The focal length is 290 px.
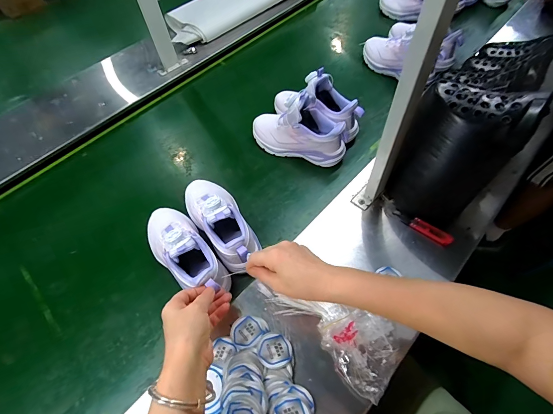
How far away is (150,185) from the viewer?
65.2 cm

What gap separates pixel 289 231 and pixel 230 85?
46.1 cm

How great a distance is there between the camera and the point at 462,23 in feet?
3.307

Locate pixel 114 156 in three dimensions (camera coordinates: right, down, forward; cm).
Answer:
(-38.6, -11.9, 70.0)

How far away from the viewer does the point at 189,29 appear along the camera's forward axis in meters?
0.849

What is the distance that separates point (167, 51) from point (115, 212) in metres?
0.466

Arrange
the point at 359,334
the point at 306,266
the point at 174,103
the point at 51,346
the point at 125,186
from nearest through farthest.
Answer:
the point at 306,266
the point at 359,334
the point at 51,346
the point at 125,186
the point at 174,103

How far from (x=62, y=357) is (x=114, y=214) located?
10.53 inches

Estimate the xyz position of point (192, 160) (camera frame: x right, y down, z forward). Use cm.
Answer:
(-19.2, -10.5, 67.1)

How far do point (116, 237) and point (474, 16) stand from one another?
4.149 feet

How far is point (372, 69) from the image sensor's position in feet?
2.670

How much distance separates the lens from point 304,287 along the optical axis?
355 millimetres

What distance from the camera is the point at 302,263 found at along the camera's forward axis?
36.3 centimetres

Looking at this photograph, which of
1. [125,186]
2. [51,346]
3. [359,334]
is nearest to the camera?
[359,334]

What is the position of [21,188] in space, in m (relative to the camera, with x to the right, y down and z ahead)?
(-0.578, -0.041, 0.665)

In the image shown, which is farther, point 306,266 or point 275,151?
point 275,151

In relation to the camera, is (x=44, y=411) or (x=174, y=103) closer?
(x=44, y=411)

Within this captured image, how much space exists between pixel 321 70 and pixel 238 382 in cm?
56.1

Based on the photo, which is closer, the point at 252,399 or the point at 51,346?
the point at 252,399

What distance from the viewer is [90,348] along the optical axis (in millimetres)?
481

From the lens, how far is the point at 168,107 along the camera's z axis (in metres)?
0.787

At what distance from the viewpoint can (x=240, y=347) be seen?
42.9 centimetres

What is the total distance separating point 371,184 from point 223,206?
26.6 centimetres
